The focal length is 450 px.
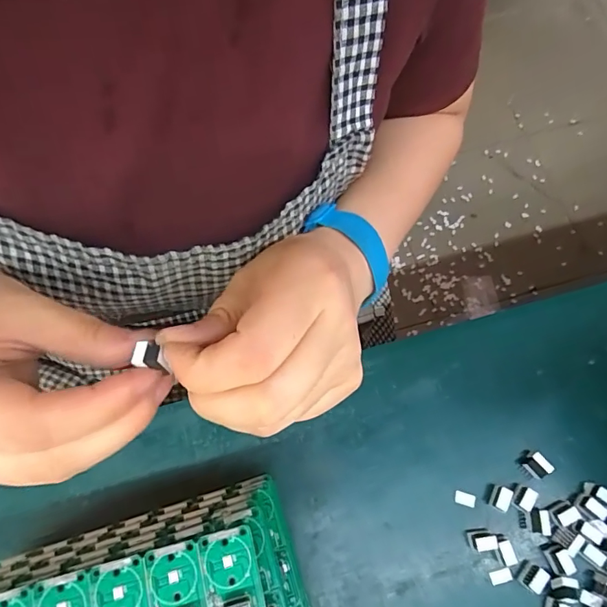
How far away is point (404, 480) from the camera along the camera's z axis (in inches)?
10.50

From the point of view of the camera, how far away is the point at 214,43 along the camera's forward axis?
184 mm

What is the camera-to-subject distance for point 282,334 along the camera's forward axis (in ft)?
0.487

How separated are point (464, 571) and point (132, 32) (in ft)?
1.006

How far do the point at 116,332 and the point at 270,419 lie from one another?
0.067 metres

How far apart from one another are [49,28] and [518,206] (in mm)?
1140

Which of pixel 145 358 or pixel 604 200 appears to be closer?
pixel 145 358

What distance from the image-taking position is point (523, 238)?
1085 millimetres

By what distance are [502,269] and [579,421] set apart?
0.853 m

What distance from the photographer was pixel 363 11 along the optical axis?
0.195m

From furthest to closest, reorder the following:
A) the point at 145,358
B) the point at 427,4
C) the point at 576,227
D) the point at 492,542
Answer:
the point at 576,227 > the point at 492,542 > the point at 427,4 > the point at 145,358

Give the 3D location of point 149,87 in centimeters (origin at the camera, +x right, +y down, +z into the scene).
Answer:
(-6.3, -8.9, 18.6)

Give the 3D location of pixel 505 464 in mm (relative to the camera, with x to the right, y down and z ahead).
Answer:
(120, 96, 270)

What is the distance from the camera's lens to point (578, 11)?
131.2 centimetres

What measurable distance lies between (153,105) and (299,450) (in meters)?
0.198

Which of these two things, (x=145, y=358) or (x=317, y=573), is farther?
(x=317, y=573)

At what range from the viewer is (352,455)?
0.270m

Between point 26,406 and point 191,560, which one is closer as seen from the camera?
point 26,406

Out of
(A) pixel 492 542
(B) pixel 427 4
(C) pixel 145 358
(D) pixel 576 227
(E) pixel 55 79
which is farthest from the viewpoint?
(D) pixel 576 227

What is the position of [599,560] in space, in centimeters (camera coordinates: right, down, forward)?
(16.0, 13.9, 24.5)

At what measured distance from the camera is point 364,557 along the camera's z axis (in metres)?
0.253

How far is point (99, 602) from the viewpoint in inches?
6.90

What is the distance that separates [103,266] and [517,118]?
4.138ft
